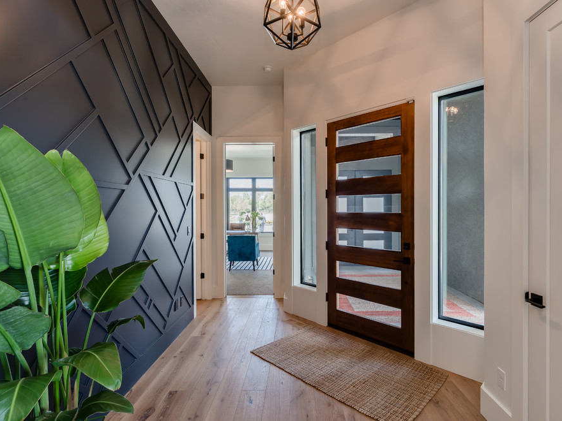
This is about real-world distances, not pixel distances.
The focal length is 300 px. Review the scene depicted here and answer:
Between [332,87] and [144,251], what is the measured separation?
7.78 feet

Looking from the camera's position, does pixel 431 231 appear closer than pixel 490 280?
No

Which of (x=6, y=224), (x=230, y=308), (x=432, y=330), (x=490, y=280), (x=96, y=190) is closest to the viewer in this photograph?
(x=6, y=224)

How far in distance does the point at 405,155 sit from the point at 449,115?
1.45ft

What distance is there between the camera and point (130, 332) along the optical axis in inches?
85.1

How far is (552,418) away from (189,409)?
1.90m

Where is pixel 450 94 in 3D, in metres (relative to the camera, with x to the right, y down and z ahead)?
(1.35, -0.92, 2.29)

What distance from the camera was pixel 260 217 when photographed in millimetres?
9090

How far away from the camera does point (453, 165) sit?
229cm

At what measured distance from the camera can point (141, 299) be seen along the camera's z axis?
2326 millimetres

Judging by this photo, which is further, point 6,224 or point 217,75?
point 217,75

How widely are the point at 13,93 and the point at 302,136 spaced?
2.67 metres

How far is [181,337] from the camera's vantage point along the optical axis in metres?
2.98

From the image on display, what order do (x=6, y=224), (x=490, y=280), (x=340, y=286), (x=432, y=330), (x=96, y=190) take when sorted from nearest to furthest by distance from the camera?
1. (x=6, y=224)
2. (x=96, y=190)
3. (x=490, y=280)
4. (x=432, y=330)
5. (x=340, y=286)

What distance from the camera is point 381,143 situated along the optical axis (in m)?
2.68

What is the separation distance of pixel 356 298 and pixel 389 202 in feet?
3.47

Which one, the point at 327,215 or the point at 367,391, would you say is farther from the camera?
the point at 327,215

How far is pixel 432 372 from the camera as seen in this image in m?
2.21

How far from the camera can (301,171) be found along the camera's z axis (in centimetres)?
356

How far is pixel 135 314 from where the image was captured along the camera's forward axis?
2.24m

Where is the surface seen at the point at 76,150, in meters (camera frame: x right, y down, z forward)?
(-1.07, -0.32, 1.60)

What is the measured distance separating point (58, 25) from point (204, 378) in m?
2.34

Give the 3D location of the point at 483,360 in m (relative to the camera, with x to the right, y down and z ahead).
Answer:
(1.38, 1.02, 1.95)
